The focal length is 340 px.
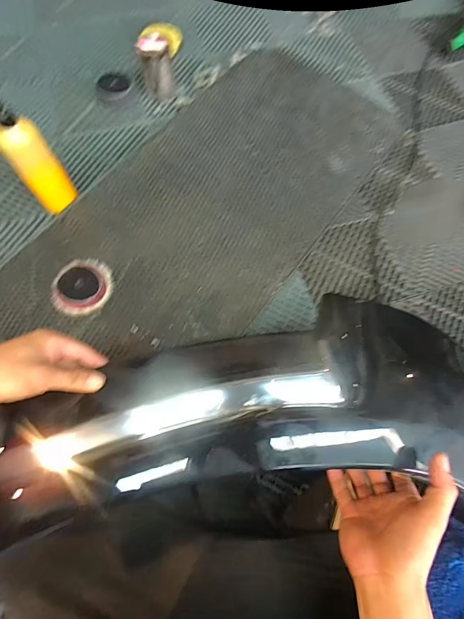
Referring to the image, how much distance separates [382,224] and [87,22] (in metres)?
0.922

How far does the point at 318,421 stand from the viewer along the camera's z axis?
33.7cm

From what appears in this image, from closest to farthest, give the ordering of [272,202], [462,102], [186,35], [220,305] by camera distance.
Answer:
[220,305], [272,202], [462,102], [186,35]

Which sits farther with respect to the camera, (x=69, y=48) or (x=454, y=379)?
(x=69, y=48)

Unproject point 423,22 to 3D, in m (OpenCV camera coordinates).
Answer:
(0.533, -0.788, 0.966)

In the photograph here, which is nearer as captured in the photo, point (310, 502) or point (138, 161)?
point (310, 502)

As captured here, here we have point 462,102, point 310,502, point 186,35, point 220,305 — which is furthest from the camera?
point 186,35

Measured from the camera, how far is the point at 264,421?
334mm

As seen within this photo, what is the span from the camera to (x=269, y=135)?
78.3cm

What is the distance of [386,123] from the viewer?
2.645 ft

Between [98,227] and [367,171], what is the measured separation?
0.580 m

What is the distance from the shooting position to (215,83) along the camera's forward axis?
2.849 feet

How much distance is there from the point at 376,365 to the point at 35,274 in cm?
60.7

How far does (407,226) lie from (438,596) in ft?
2.102

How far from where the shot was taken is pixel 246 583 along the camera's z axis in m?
0.360

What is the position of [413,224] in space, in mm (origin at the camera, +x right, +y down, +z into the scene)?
(389, -179, 718)

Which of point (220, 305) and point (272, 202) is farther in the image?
point (272, 202)

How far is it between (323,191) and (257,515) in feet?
2.034

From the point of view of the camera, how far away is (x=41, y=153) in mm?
628

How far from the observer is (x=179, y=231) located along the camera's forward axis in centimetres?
70.5

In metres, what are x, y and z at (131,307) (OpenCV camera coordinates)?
(-0.180, -0.002, 0.635)

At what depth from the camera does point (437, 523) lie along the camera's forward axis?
26.9 centimetres

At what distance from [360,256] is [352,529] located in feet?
1.682
